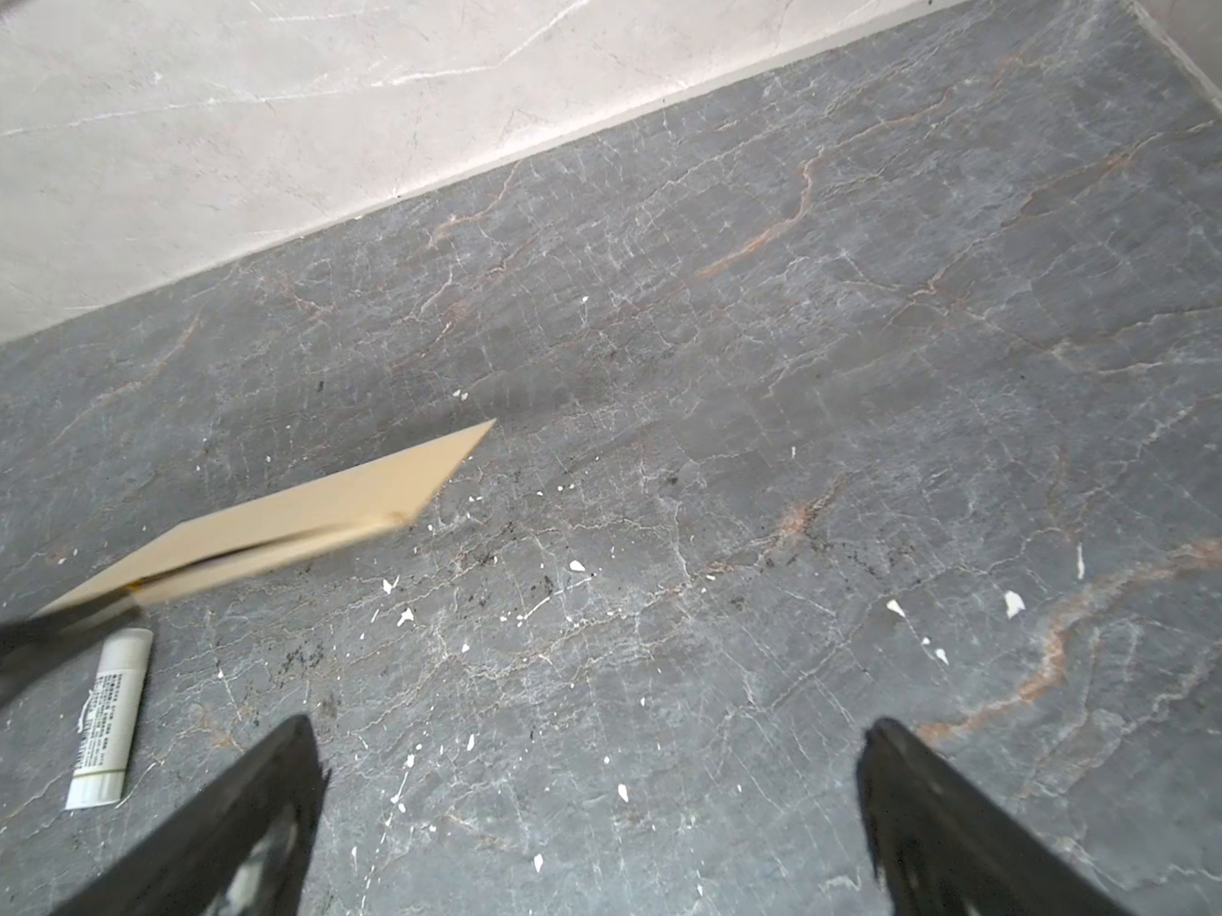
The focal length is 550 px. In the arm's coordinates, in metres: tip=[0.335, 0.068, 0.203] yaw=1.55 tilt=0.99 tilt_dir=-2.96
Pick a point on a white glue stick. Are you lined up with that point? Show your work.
White glue stick: pixel (109, 718)
Going straight down, the gripper lands at: (710, 739)
Error right in the picture ≈ -0.372 m
Error up in the picture ≈ 0.015 m
Picture right, in the arm's axes = (cos(yaw), sin(yaw)) = (cos(1.55), sin(1.55)) = (0.021, 1.000)
Picture up, in the arm's axes = (-sin(yaw), cos(yaw)) = (-1.000, 0.021)
Move = error right × picture right + error up × picture up = -0.372 × (0.021, 1.000) + 0.015 × (-1.000, 0.021) = (-0.023, -0.372) m
Goal = tip + move = (0.335, 0.068) + (-0.023, -0.372) = (0.312, -0.304) m
Distance to move = √((-0.023)² + (-0.372)²) = 0.373 m
Lined up (within 0.02 m)? 0.373 ≥ 0.02, so no
